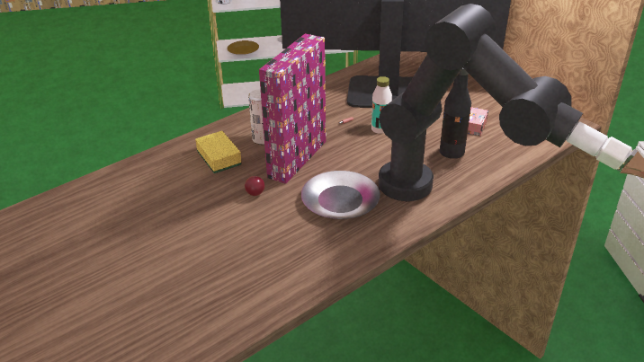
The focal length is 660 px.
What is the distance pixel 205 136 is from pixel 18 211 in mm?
462

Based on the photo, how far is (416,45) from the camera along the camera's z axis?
174.1 cm

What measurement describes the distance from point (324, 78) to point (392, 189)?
1.024ft

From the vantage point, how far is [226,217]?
141.5cm

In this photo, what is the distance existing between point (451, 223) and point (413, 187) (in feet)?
0.37

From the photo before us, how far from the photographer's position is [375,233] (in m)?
1.37

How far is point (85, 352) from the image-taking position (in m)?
1.13

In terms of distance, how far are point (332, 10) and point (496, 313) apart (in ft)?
4.01

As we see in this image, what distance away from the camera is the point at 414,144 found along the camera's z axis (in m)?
1.39

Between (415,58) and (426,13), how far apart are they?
0.33 metres

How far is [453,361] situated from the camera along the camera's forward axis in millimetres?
2217

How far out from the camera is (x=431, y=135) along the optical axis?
1.67 m

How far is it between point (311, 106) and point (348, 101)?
0.952ft

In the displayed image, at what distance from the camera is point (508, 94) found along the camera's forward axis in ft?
3.86

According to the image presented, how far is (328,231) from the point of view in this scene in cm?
137.6

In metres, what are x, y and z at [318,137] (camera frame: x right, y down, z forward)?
(-0.008, -0.105, 1.601)

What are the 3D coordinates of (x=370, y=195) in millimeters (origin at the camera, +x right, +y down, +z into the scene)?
(106, 32, 1453)

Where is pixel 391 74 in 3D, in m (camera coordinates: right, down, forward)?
(0.187, -0.288, 1.769)
